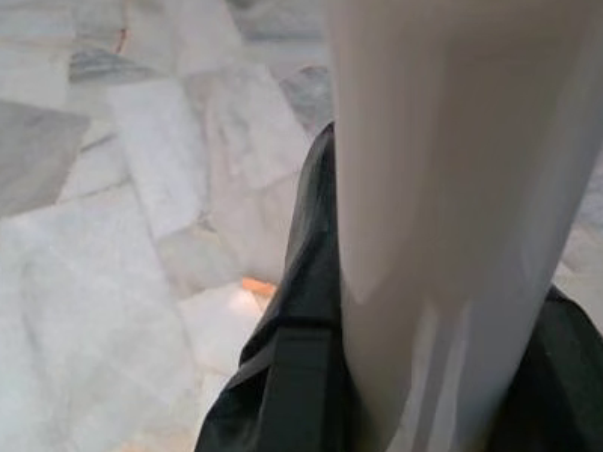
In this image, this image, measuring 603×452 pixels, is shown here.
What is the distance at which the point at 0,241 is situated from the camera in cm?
93.1

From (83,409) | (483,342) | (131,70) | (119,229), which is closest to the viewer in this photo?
(483,342)

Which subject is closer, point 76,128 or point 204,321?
point 204,321

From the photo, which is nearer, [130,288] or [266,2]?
[130,288]

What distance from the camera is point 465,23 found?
0.054 metres

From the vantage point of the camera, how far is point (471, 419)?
0.071m

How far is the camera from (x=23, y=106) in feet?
3.550

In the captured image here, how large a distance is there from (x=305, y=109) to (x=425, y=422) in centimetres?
106.8

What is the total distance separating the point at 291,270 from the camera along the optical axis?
86mm

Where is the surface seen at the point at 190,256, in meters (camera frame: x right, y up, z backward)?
(-0.160, -0.046, -0.924)

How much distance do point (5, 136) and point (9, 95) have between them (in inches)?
3.70

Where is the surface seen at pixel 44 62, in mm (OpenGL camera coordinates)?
(-450, 289, -1146)

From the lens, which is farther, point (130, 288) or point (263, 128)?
point (263, 128)

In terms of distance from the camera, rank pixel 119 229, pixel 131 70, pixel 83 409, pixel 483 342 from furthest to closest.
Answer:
1. pixel 131 70
2. pixel 119 229
3. pixel 83 409
4. pixel 483 342

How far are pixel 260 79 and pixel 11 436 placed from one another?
27.64 inches

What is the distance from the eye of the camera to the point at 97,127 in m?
1.063

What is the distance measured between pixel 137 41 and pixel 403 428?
122.2 centimetres

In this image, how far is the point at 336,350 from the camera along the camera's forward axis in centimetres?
7.2

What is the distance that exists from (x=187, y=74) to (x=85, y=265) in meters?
0.421

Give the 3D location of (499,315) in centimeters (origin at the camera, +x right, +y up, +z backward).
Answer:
(2.0, -0.9, -5.9)

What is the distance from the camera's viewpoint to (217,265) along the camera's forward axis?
0.917m

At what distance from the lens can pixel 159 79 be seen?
1.137m

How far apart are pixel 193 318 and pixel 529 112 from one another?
84.0cm
